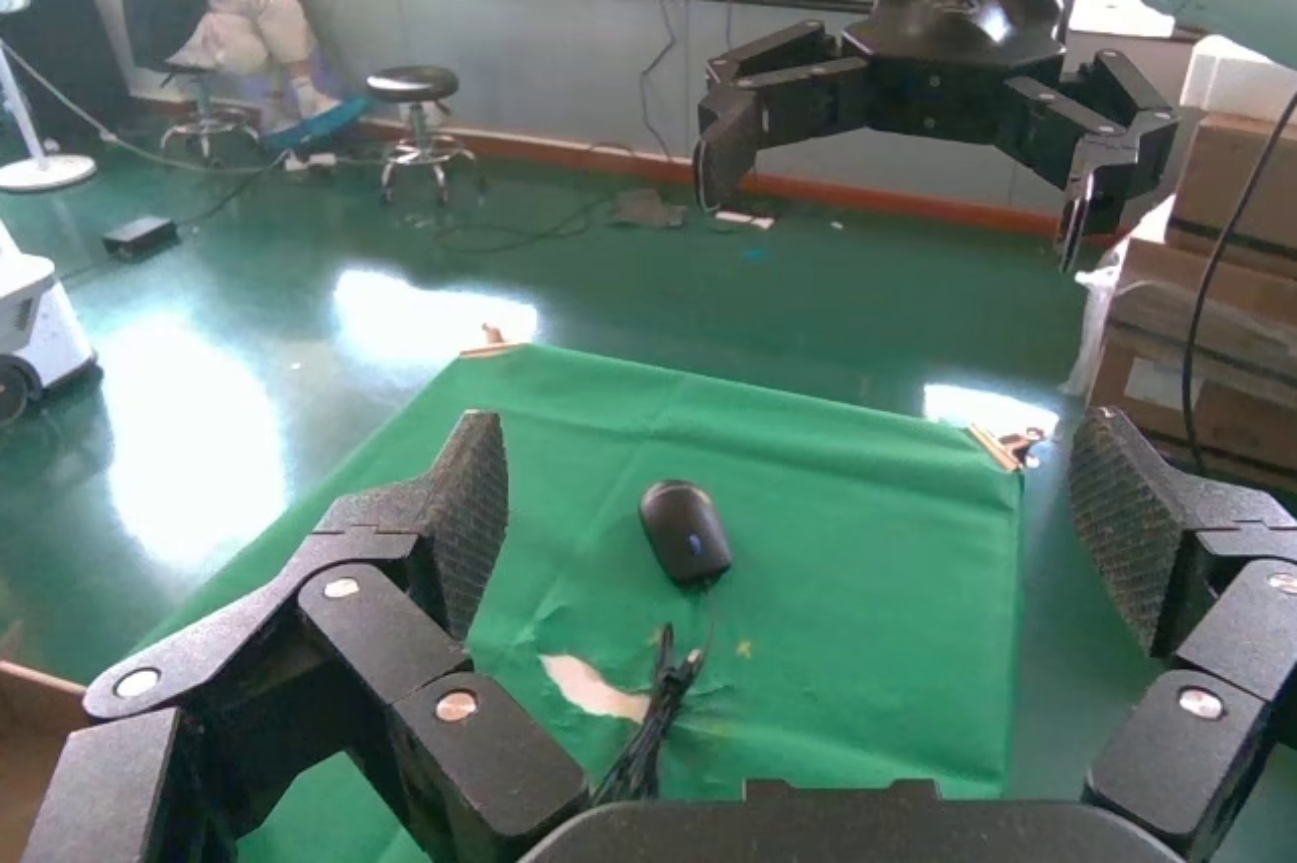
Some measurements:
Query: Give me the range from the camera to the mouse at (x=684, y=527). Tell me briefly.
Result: Maybe 71.7 cm.
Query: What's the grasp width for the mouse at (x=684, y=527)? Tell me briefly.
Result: roughly 6.3 cm
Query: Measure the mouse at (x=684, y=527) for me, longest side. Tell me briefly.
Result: It's about 9.6 cm long.
